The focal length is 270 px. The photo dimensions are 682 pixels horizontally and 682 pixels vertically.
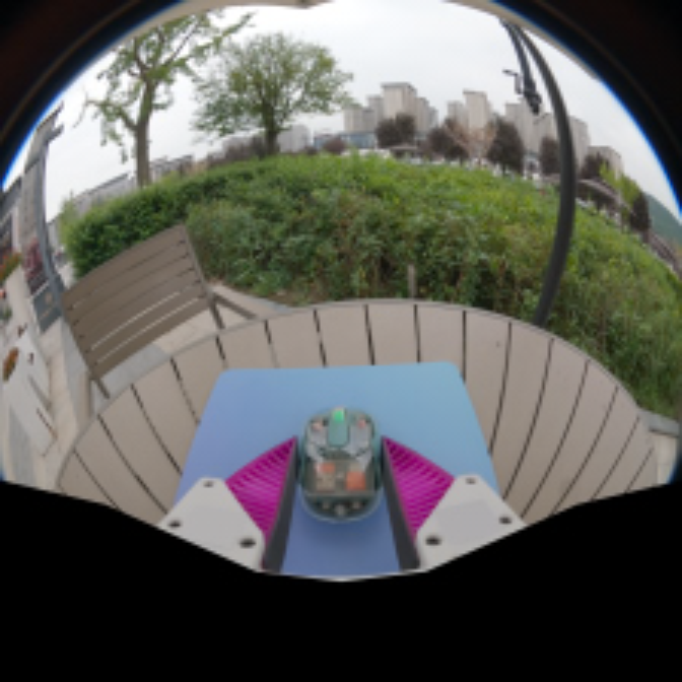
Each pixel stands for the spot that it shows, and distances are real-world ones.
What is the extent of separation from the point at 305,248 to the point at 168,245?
4.238 ft

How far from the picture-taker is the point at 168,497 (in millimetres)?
166

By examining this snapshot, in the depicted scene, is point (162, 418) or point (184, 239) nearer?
point (162, 418)

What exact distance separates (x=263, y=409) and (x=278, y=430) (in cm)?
3.1

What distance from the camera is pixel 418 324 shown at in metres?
0.341

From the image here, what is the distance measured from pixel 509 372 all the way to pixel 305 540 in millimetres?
265

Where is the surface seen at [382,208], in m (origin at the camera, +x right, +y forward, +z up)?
(0.255, 1.516, 0.824)

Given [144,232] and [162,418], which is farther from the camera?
[144,232]

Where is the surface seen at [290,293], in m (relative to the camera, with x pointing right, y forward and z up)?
(-0.377, 1.940, 0.344)

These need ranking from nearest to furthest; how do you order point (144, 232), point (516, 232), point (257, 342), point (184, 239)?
point (257, 342) → point (184, 239) → point (516, 232) → point (144, 232)

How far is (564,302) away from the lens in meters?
1.086

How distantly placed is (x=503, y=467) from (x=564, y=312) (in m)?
1.488

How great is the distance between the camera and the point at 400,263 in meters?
1.508

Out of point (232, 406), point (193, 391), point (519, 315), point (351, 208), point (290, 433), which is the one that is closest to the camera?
point (290, 433)

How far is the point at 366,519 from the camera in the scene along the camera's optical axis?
0.158 m

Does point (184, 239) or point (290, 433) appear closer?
point (290, 433)

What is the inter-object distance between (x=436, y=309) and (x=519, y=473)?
255mm

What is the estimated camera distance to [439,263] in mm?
1347

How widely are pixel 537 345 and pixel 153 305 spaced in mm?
893

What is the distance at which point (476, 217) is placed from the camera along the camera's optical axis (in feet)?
3.860

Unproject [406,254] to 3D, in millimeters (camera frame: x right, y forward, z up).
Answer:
(379, 1469, 500)

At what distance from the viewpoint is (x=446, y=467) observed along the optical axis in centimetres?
18.4

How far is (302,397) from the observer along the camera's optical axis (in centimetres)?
25.4
